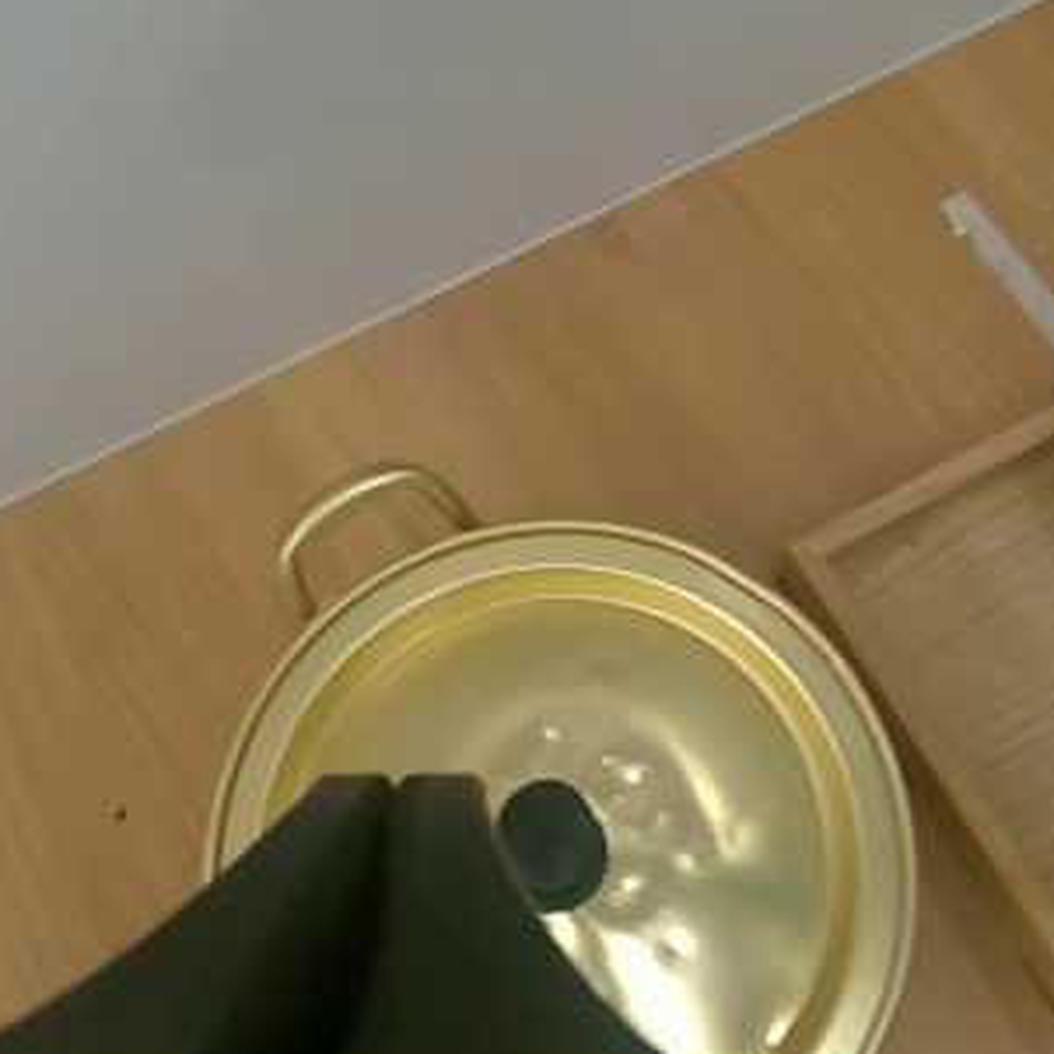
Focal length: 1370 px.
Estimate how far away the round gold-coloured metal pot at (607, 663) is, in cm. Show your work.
Physical size: about 16.6 cm
Edges: (299, 641), (913, 922)
Size in the image = sqrt((913 - 299)^2 + (922 - 641)^2) = 675 px
Distance = focal length * physical size / size in the image = 1370 * 16.6 / 675 = 33.7 cm
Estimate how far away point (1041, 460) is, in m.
0.431
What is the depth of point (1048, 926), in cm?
36.0
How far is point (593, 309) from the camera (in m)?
0.477
